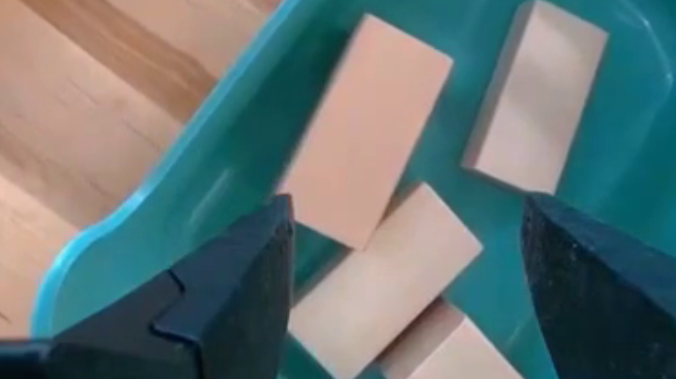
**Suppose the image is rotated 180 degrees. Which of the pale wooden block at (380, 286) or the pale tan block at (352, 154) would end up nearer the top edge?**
the pale wooden block

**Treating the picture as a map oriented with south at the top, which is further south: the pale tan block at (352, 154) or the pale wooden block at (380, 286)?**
the pale tan block

